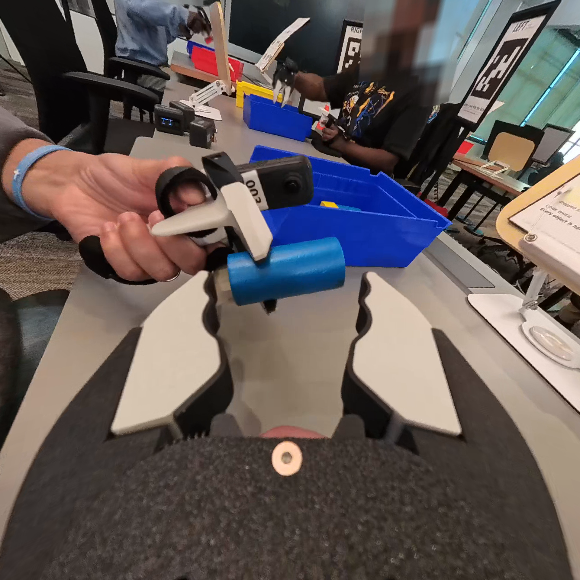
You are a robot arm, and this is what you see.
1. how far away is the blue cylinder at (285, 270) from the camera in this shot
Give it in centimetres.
roughly 12.7 centimetres
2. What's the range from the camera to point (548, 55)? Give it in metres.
roughly 4.215 metres
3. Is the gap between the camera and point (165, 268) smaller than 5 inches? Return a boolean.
false
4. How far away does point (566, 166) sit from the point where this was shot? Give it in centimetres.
roughly 34.5 centimetres
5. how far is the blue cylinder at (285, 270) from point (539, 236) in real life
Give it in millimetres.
roughly 391 millimetres
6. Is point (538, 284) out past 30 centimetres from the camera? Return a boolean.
true
